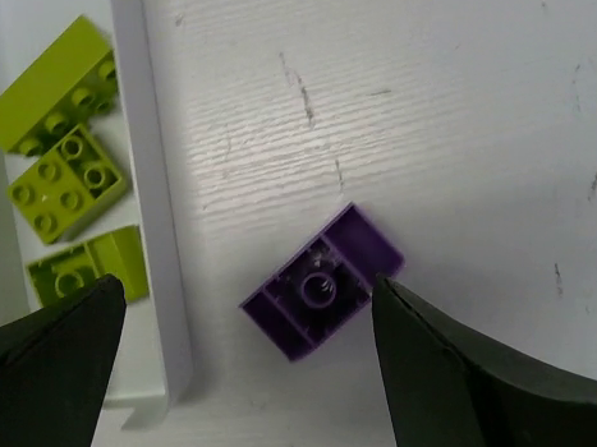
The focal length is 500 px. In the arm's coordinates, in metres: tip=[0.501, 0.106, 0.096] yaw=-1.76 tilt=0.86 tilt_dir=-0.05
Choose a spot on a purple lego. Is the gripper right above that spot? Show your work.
Purple lego: pixel (324, 286)
Going straight down, the gripper lands at: (269, 273)
Offset right in the image ~ 0.020 m
Offset up in the image ~ -0.004 m
Image right, in the arm's axes = (cos(yaw), sin(yaw)) = (cos(-1.76), sin(-1.76)) = (-0.188, -0.982)
Image up, in the arm's axes = (-sin(yaw), cos(yaw)) = (0.982, -0.188)
Move = offset right * image right + offset up * image up = 0.020 * (-0.188, -0.982) + (-0.004) * (0.982, -0.188) = (-0.008, -0.019) m
New position = tip + move = (0.501, 0.106) + (-0.008, -0.019) = (0.493, 0.087) m
Distance to move = sqrt((-0.008)**2 + (-0.019)**2) = 0.021 m
Lined up (within 0.02 m)? 0.021 >= 0.02, so no
